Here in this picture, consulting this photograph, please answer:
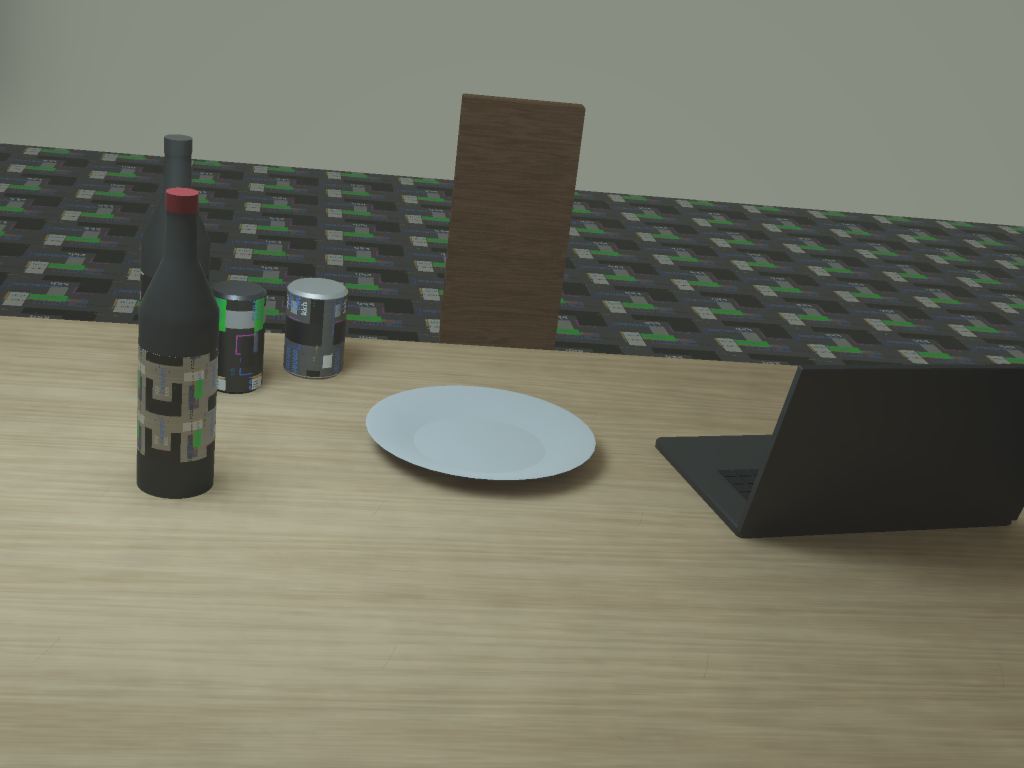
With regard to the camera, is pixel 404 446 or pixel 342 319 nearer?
pixel 404 446

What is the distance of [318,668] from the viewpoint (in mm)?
1111

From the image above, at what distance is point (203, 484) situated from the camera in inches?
53.90

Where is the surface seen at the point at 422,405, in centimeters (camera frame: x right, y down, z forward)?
(-10.5, 2.5, 161.5)

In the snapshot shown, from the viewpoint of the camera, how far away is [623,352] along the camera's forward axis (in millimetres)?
4275

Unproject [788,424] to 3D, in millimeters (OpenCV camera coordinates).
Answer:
(267, 39, 1326)

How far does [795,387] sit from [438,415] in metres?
0.473

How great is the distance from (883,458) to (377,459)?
53.3 cm

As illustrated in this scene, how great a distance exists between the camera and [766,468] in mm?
1356

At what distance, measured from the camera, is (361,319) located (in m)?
4.290

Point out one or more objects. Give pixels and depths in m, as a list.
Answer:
- plate [480,432]: 1.583 m

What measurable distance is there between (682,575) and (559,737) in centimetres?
30.7

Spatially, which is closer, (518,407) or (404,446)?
(404,446)

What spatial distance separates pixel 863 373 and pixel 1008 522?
334 mm

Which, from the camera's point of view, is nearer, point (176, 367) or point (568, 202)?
point (176, 367)

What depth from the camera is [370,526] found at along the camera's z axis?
1.348 metres

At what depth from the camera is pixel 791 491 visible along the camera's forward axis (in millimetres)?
1387

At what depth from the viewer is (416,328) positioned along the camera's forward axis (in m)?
4.269
